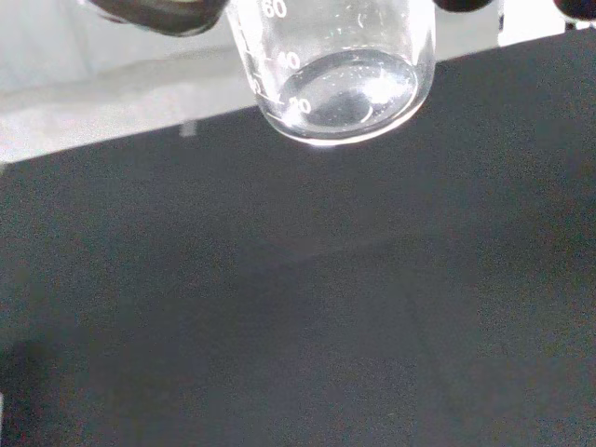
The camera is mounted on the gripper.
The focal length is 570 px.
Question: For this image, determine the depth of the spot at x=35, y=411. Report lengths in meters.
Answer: about 0.430 meters

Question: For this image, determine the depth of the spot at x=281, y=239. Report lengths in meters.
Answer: about 0.529 meters

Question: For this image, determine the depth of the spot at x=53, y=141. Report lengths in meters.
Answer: about 1.032 meters

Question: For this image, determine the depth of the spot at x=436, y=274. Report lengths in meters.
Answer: about 0.459 meters

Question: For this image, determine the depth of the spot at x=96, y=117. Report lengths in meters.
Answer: about 1.012 meters

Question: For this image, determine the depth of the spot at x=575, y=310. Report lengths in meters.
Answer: about 0.407 meters

